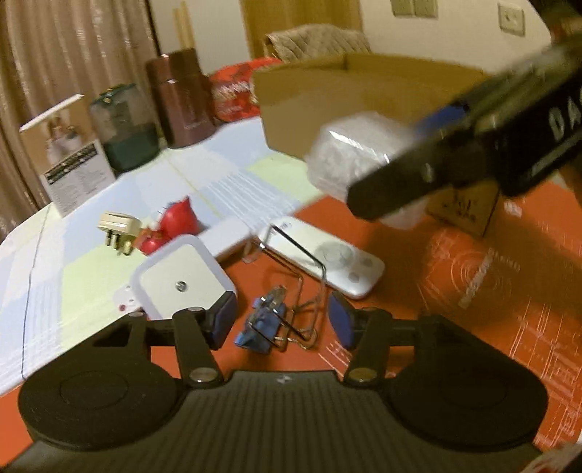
Measure how much further back the white strip at <227, 238> is relative to the red mat at <473, 309>.
About 7.5 cm.
For my depth test, please say which of the cream plug at <118, 227> and the open cardboard box at <364, 84> is the farther object.
The cream plug is further away.
Measure the red mat at <473, 309> to the cream plug at <118, 227>, straight line.
That's roughly 34.1 cm.
I'd like the distance from the camera to the square white night light at <182, 284>.
Approximately 17.7 cm.
Is the white remote at <327, 258> out past 10 cm from the camera?
yep
What is the direct line distance between the square white night light at <182, 284> and the spot at pixel <212, 147>?
About 35.0 cm apart.
If you measured straight from the open cardboard box at <364, 84> to the white remote at <327, 258> with a ruler, what would you get?
Roughly 16.3 cm.
